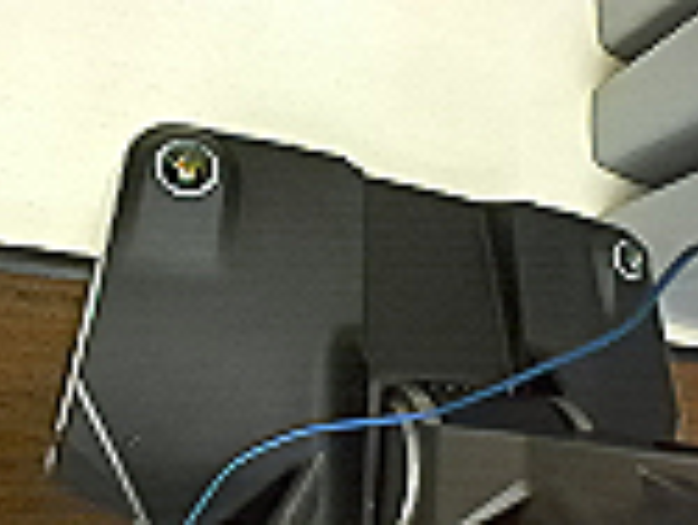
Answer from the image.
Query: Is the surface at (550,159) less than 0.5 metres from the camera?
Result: no
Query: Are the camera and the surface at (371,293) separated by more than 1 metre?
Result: no
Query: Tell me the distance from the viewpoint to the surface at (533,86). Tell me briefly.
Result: Approximately 1.015 metres.
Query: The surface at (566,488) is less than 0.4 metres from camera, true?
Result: yes
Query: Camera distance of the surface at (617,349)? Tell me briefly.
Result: I'd estimate 0.587 metres.
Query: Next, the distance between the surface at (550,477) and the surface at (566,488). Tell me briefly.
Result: My estimate is 0.018 metres.
